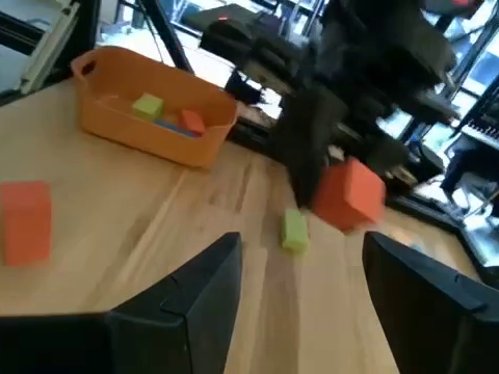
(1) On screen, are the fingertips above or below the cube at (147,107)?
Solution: below
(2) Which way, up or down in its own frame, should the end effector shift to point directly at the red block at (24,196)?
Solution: down
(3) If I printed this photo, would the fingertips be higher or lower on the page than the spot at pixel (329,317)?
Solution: higher
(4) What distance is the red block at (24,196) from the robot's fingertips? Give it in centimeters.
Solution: 23.8
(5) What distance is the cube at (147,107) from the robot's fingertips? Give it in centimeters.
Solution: 43.7
